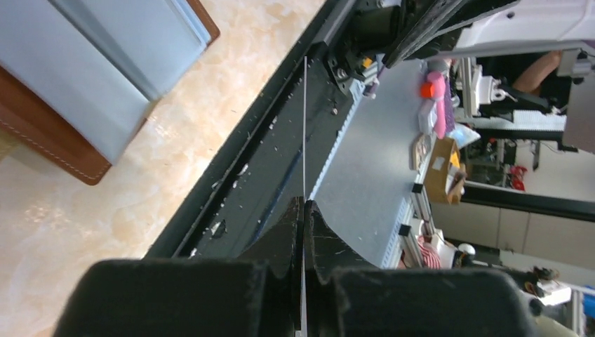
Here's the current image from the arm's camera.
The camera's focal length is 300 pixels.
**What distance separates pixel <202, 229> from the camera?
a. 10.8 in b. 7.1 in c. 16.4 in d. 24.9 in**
a

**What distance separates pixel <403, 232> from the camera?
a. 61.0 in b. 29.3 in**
b

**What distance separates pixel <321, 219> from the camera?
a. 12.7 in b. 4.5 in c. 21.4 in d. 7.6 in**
b

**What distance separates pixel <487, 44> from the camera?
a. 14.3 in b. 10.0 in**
a

